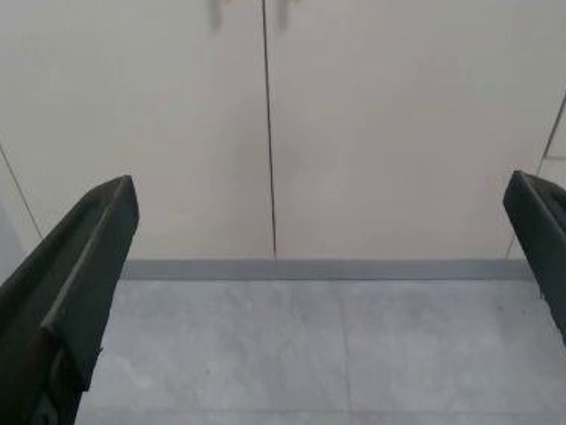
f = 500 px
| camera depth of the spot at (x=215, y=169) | 0.792 m |
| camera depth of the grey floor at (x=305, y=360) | 0.899 m |
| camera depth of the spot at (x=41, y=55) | 0.662 m |
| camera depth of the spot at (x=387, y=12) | 0.625 m |
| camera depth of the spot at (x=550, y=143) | 0.750 m |
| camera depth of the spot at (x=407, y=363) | 0.887 m |
